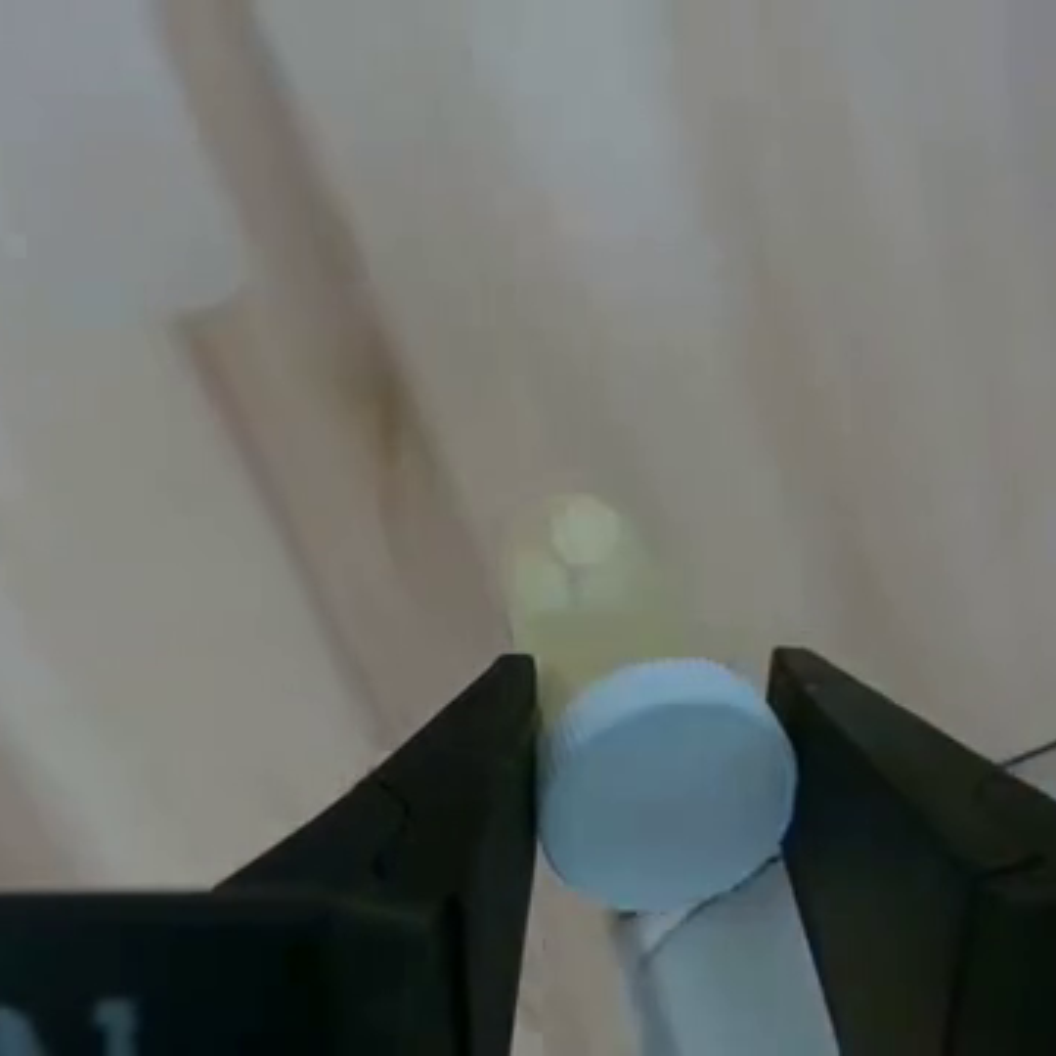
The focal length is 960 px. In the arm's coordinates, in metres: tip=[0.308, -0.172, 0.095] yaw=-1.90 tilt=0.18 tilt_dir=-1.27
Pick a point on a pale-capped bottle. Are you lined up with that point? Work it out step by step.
Pale-capped bottle: at (667, 790)
Where the gripper would land: (647, 696)
Error right in the picture ≈ -0.003 m
Error up in the picture ≈ -0.001 m
Picture right, in the arm's axes = (cos(yaw), sin(yaw)) = (cos(-1.90), sin(-1.90)) = (-0.323, -0.946)
Picture up, in the arm's axes = (-sin(yaw), cos(yaw)) = (0.946, -0.323)
Move = error right × picture right + error up × picture up = -0.003 × (-0.323, -0.946) + (-0.001) × (0.946, -0.323) = (0.000, 0.003) m
Goal = tip + move = (0.308, -0.172) + (0.000, 0.003) = (0.308, -0.169) m
Distance to move = √(0.000² + 0.003²) = 0.003 m
Lined up (within 0.02 m)? 0.003 < 0.02, so yes
